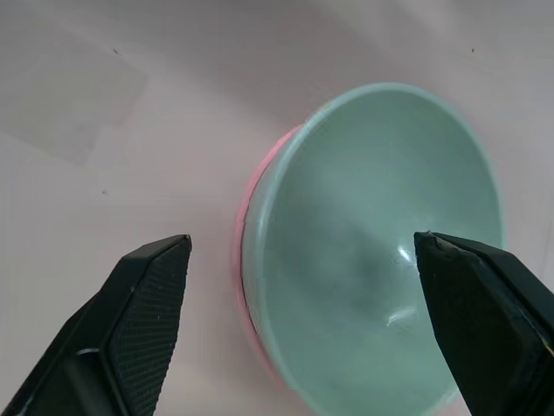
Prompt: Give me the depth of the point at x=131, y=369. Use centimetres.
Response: That's 6.3 centimetres.

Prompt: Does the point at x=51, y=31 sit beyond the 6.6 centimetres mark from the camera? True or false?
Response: True

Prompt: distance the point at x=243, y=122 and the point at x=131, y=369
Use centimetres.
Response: Somewhere around 14.2 centimetres.

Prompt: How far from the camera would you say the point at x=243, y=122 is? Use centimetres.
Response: Approximately 18.2 centimetres.

